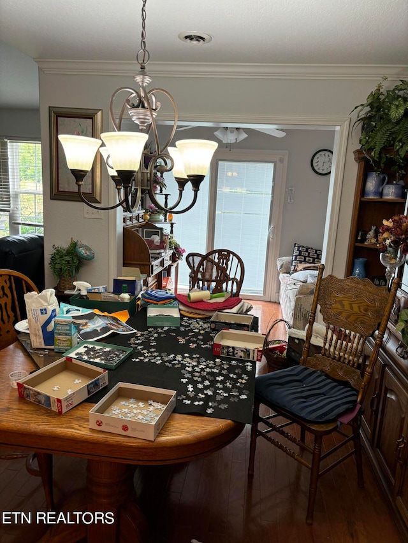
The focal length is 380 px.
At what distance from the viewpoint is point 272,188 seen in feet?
18.4

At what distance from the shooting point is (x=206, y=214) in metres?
5.84

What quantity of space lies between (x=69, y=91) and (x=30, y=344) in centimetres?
250

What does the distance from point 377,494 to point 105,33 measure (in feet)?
10.4

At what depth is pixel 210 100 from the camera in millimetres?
3148

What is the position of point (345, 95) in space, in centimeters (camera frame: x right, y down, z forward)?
(111, -138, 298)

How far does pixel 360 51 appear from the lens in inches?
102

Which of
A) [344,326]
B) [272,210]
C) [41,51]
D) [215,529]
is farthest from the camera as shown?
[272,210]

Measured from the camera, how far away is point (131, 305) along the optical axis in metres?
2.08

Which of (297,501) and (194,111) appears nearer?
(297,501)

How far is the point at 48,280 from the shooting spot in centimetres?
359

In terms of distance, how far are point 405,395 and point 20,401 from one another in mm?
1580

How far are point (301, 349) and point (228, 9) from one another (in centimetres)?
234

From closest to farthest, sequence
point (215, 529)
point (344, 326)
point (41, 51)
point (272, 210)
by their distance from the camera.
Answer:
point (215, 529)
point (344, 326)
point (41, 51)
point (272, 210)

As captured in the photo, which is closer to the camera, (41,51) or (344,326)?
(344,326)

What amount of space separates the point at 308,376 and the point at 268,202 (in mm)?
4001

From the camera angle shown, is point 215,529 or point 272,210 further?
point 272,210

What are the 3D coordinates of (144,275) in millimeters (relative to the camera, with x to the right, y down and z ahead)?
(-373, 28, 2371)

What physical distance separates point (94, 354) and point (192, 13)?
1.97 meters

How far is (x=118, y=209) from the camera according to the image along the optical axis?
341 cm

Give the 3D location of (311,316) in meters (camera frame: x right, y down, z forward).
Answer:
(0.61, 0.26, 2.13)

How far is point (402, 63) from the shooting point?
2.77 metres

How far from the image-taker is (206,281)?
3521mm
